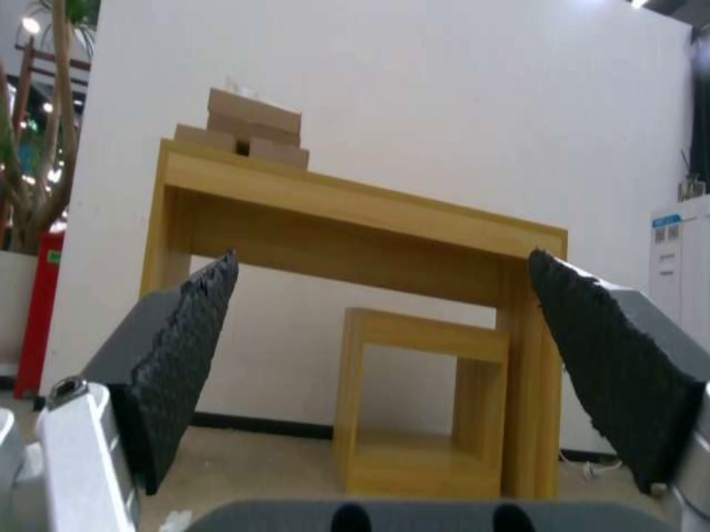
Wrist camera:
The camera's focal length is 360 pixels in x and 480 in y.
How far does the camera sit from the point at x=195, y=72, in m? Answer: 1.634 m
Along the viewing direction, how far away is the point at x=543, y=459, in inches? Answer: 47.3 in
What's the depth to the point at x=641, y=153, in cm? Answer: 212.0 cm
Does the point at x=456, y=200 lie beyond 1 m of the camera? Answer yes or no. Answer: Yes
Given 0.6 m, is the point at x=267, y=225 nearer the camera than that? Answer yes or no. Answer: No
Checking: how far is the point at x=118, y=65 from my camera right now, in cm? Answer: 156.8 cm
